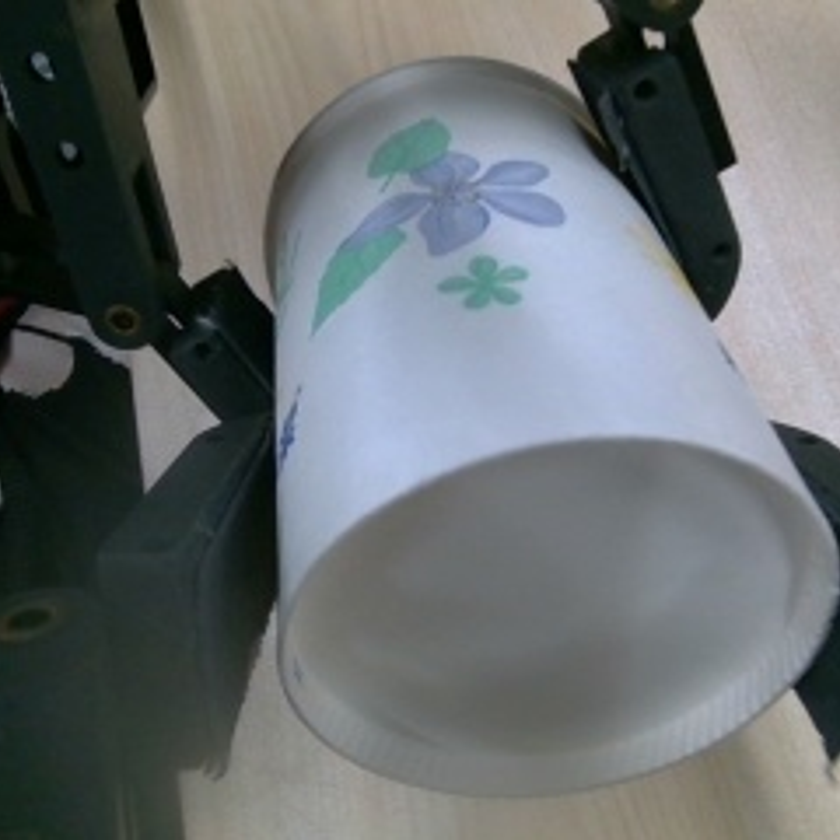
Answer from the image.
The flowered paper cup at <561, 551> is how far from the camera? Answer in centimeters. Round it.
6 cm.
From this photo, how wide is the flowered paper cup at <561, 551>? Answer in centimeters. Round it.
4 cm.
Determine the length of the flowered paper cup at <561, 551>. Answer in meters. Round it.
0.09 m.
